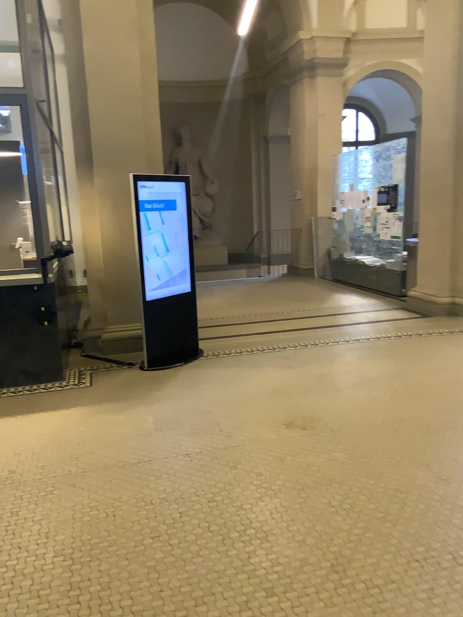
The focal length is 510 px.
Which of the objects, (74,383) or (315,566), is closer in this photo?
(315,566)

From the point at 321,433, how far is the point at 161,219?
2.59 meters

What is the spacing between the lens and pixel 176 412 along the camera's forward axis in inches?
150

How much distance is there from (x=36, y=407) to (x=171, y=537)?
6.71 ft

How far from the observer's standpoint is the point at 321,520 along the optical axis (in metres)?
2.44

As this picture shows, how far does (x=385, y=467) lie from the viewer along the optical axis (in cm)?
289

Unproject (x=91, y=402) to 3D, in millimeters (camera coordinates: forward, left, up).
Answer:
(4047, 1101, -800)

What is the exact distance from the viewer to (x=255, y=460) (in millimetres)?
3049

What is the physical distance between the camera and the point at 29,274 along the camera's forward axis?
4387mm

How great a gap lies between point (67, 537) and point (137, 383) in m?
2.10

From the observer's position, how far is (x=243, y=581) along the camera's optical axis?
2.07 meters

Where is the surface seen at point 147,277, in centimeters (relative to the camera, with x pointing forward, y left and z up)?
(476, 78, 23)

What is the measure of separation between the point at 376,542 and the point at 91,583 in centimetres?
123

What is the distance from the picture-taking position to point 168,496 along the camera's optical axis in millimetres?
2693

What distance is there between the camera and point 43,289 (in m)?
4.50

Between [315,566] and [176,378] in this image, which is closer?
[315,566]

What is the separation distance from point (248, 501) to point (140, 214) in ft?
9.30

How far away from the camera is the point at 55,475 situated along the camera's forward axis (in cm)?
295

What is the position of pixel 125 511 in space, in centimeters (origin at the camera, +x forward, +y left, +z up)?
(258, 53, -106)

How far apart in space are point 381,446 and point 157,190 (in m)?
3.03
